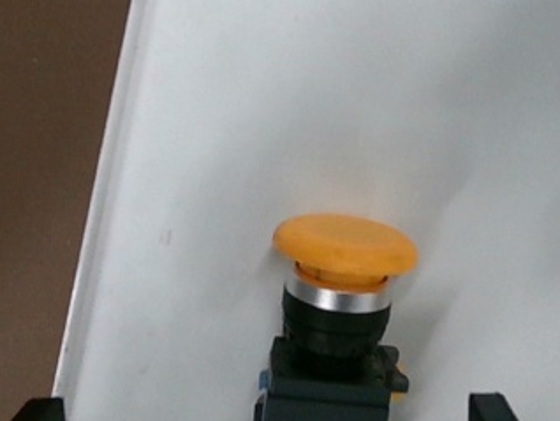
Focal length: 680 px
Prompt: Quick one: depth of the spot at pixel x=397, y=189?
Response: 200 mm

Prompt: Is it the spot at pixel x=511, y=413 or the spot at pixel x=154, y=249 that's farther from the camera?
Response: the spot at pixel x=154, y=249

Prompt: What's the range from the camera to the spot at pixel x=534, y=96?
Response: 192 mm

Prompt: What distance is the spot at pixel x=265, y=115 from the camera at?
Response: 197 mm

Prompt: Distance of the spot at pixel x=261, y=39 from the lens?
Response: 192 mm

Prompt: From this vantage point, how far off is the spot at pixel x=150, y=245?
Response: 206 mm

